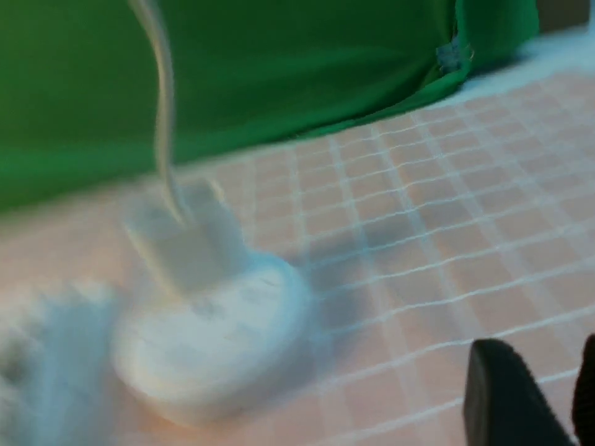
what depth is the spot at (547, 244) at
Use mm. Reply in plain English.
Measured from the camera, the spot at (547, 244) is 378 millimetres away.
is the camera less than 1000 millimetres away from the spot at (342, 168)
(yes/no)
Yes.
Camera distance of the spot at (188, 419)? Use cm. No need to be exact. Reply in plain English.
The z-distance from the camera to the spot at (188, 419) is 35 centimetres.
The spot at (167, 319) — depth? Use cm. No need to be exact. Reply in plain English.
Along the camera's viewing axis, the spot at (167, 319) is 40 centimetres out.
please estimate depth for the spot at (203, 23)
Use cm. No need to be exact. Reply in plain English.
Looking through the camera, the spot at (203, 23) is about 59 centimetres away.
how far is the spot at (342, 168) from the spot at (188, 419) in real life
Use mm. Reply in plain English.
The real-world distance between the spot at (188, 419) and the spot at (342, 168) is approximately 293 millimetres.
